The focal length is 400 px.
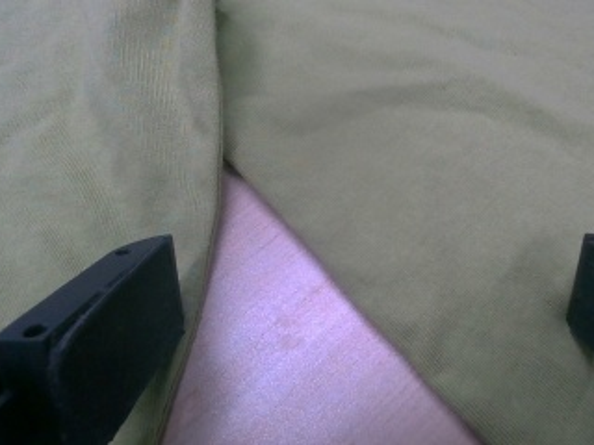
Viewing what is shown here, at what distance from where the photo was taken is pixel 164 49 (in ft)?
0.40

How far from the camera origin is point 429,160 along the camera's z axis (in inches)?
4.52

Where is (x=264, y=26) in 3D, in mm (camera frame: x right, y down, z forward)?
(-11, -71, 146)

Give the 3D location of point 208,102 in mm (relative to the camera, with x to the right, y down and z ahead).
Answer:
(-25, -34, 119)

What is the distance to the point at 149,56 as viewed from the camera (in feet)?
0.41

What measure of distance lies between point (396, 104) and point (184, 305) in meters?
0.09

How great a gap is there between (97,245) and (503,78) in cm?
13.3

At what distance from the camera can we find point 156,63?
123mm

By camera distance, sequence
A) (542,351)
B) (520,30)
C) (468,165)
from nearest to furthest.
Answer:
1. (542,351)
2. (468,165)
3. (520,30)

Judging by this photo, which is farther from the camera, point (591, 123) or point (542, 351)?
point (591, 123)

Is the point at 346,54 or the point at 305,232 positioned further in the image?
the point at 346,54

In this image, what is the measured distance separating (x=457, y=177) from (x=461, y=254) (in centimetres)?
2.4

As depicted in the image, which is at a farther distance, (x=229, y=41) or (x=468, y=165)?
(x=229, y=41)

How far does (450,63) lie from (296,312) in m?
0.10

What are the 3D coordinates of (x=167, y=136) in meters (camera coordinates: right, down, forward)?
(-0.036, -0.025, 0.118)

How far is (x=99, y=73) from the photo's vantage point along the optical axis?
0.13m

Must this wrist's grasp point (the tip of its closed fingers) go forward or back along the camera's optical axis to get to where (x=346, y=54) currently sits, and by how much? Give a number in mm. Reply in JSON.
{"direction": "forward", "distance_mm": 24}

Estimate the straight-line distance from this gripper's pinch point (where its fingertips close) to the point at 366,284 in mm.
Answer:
15

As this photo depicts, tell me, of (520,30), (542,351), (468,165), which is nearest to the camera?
(542,351)

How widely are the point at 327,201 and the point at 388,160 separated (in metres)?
0.02

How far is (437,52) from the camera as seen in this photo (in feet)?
0.44

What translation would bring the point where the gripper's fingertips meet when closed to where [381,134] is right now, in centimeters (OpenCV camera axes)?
(0.5, -3.4, 0.8)

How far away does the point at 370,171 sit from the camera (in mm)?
115

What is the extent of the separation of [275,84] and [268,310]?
74 millimetres

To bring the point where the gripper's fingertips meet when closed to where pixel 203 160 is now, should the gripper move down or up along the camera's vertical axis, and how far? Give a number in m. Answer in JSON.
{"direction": "up", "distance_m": 0.025}

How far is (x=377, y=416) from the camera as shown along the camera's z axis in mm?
88

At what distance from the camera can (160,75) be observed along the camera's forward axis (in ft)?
0.40
